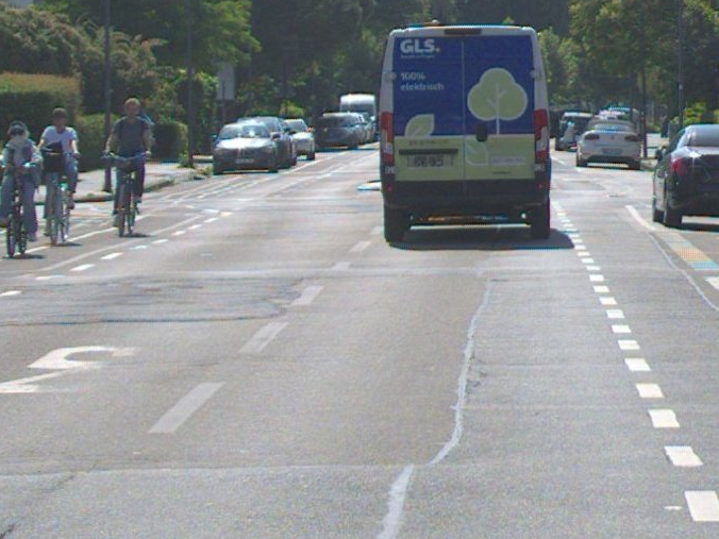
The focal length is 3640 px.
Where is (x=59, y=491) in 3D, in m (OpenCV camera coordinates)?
(-1.21, 0.89, 14.85)

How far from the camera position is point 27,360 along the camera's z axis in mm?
23156

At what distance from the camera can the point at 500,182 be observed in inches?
1689

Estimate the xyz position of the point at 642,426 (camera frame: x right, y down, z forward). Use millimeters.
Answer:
(1369, 758, 17572)

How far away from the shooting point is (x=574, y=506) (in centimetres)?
1424

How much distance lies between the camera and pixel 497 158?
42.7m

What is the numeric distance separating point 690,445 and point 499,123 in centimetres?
2620

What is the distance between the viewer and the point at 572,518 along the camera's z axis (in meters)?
13.7

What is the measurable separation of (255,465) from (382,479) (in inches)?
40.1

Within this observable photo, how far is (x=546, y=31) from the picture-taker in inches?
1689

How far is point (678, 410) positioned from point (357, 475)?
3.72 m

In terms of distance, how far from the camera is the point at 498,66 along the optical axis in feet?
141

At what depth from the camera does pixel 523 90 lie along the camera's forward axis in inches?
1689

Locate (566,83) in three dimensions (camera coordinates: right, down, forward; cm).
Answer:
(243, -218, 4286)

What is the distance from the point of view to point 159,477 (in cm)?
1531
